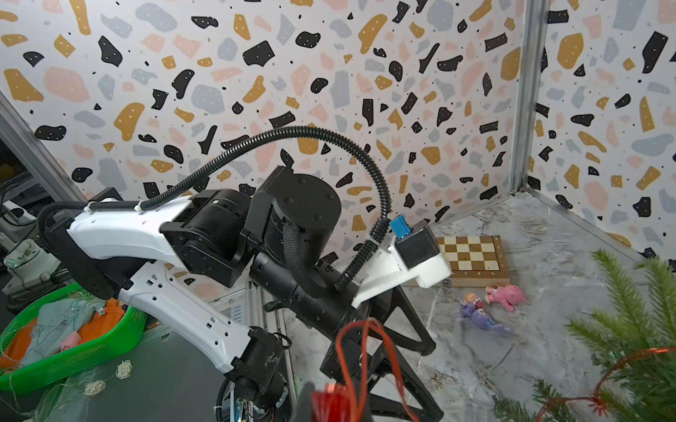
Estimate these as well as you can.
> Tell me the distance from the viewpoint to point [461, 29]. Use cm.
68 centimetres
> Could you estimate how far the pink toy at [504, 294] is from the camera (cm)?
60 centimetres
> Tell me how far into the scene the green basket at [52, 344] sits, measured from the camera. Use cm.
70 centimetres
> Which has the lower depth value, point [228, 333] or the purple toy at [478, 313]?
point [228, 333]
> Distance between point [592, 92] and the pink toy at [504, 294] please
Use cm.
42 centimetres
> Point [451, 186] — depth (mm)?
869 millimetres
